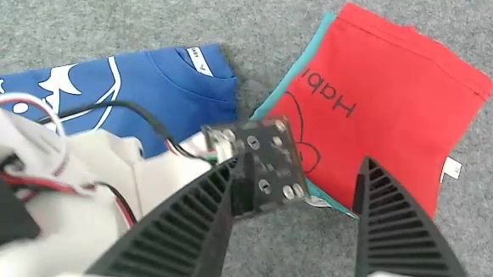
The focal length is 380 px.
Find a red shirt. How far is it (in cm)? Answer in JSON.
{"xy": [390, 112], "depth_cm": 32.0}
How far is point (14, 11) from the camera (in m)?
0.355
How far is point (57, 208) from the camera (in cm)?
12.7
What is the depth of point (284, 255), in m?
0.316
